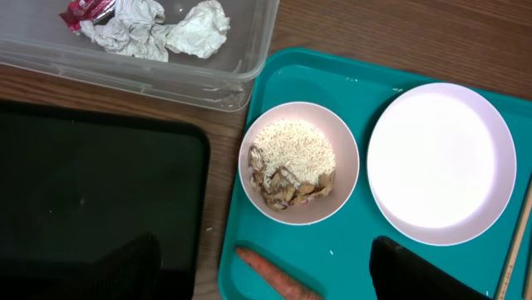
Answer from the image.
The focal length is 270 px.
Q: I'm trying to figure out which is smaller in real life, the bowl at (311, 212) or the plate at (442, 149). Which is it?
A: bowl
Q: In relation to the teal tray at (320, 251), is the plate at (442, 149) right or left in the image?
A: right
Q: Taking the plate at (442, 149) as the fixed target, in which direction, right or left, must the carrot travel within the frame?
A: right
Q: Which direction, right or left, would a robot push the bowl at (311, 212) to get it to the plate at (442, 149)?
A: right
